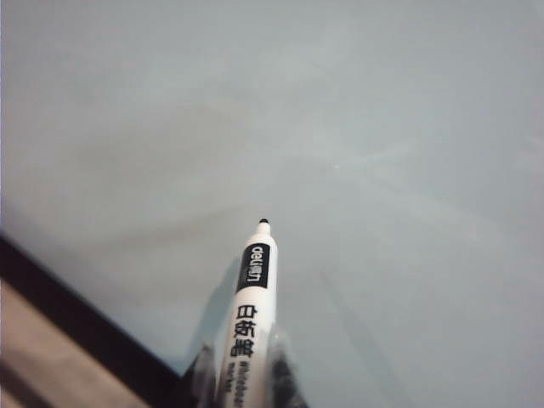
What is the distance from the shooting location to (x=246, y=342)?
0.336ft

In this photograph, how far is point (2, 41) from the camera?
0.29 m
